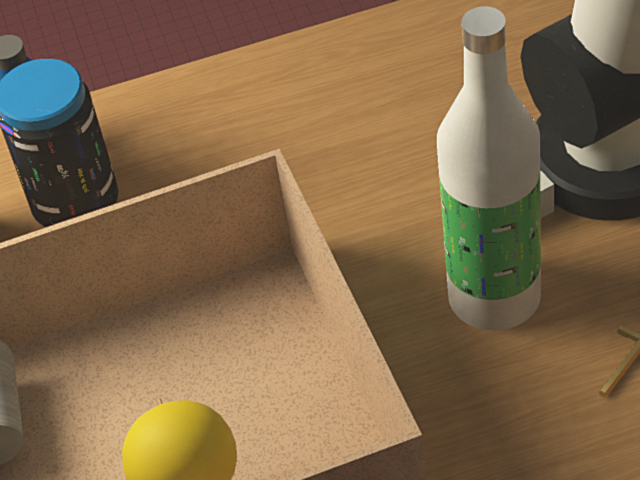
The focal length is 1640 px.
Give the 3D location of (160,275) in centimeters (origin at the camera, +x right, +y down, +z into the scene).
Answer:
(-13.3, 3.0, 137.0)

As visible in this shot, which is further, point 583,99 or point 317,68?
point 317,68

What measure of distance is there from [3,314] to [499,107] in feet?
1.470

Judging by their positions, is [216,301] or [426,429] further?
[216,301]

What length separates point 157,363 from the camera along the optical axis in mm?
1340

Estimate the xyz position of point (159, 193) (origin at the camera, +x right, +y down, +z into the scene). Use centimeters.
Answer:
(-12.7, -3.7, 130.2)

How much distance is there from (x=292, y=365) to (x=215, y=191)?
6.03 inches

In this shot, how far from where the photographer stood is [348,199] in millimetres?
1438

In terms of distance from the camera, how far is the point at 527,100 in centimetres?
149.3

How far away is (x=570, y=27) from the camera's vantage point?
4.257ft

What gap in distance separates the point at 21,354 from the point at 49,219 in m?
0.134

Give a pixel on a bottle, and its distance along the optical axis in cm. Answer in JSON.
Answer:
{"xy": [490, 186], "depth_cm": 119.8}

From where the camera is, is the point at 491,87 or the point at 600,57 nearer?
the point at 491,87

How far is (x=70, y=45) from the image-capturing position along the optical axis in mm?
2545

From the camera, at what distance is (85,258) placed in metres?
1.324

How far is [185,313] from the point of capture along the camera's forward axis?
4.498 ft

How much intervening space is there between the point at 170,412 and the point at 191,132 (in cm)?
41.3

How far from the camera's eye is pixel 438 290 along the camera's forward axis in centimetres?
136.2
